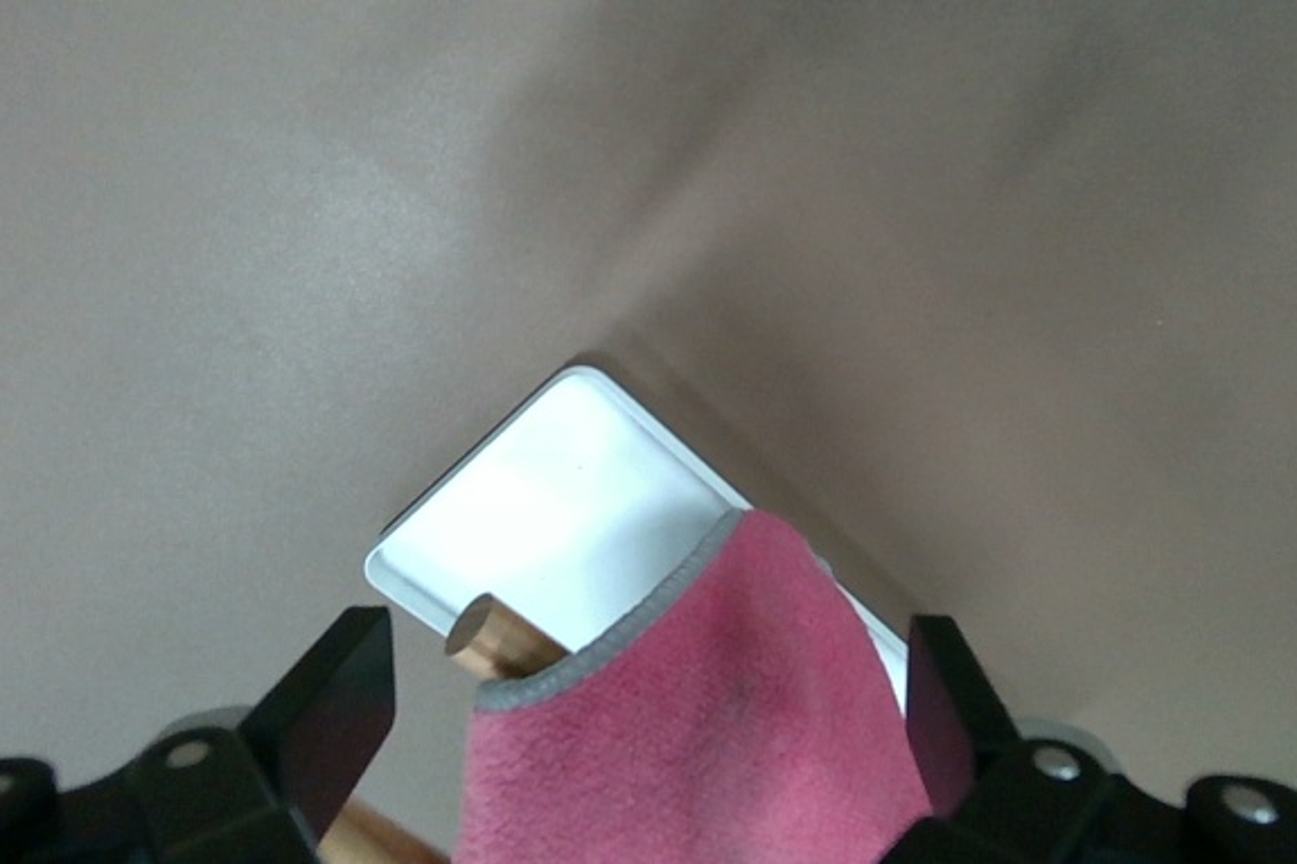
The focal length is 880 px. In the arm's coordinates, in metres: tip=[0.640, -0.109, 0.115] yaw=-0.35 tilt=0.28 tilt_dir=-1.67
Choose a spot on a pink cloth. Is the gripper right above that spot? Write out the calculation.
Pink cloth: pixel (727, 736)
Going straight down, the gripper lands at: (650, 624)
Error right in the picture ≈ 0.015 m
Error up in the picture ≈ -0.023 m
Picture right, in the arm's axes = (cos(yaw), sin(yaw)) = (cos(-0.35), sin(-0.35)) = (0.939, -0.343)
Picture up, in the arm's axes = (-sin(yaw), cos(yaw)) = (0.343, 0.939)
Move = error right × picture right + error up × picture up = 0.015 × (0.939, -0.343) + (-0.023) × (0.343, 0.939) = (0.006, -0.027) m
Goal = tip + move = (0.640, -0.109) + (0.006, -0.027) = (0.646, -0.136) m
Length of the move = √(0.006² + (-0.027)²) = 0.028 m
Lined up (within 0.02 m)? 0.028 ≥ 0.02, so no
